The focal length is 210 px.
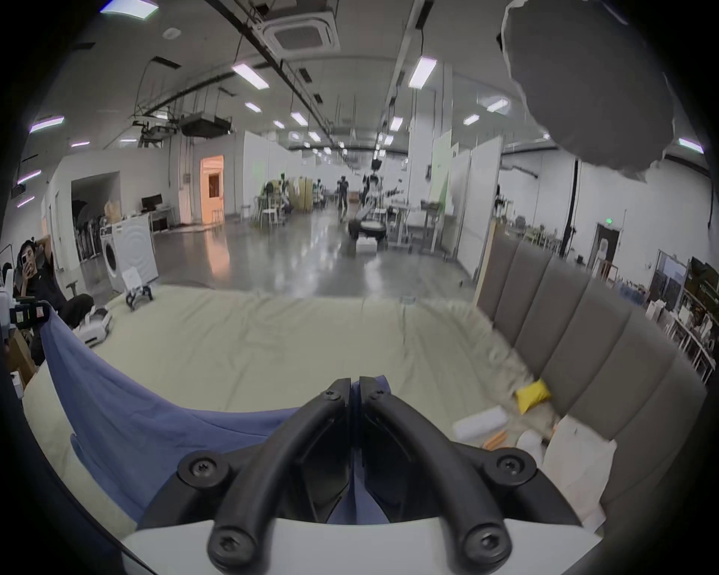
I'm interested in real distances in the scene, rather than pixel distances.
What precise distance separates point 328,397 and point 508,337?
0.801m

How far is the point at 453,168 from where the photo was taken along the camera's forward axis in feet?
10.565

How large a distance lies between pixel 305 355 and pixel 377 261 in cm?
247.0

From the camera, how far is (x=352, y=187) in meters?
6.236

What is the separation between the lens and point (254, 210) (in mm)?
5913

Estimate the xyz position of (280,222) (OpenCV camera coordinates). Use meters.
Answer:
(-2.112, -1.740, 5.235)

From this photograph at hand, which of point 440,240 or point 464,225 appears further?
point 440,240

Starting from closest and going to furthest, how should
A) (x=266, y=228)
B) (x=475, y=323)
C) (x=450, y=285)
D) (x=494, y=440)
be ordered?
(x=494, y=440) < (x=475, y=323) < (x=450, y=285) < (x=266, y=228)

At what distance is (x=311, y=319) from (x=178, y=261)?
348.5 cm

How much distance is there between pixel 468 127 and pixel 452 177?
4.109 metres

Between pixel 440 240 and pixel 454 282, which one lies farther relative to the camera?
pixel 440 240

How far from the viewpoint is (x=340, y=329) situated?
27.94 inches

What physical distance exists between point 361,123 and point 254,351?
761.0cm

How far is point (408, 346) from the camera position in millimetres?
645

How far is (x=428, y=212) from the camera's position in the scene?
11.205ft

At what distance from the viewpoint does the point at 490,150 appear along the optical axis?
6.164 ft

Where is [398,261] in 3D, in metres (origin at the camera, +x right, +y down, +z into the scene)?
(0.551, -0.378, 3.015)

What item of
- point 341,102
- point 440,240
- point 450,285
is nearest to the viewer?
point 450,285

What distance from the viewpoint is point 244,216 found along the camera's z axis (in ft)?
19.071

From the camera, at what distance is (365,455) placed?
0.084 metres

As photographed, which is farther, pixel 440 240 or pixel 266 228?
pixel 266 228

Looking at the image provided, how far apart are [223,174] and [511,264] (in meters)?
7.717

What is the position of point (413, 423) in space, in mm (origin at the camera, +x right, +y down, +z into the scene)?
(19, 47, 64)
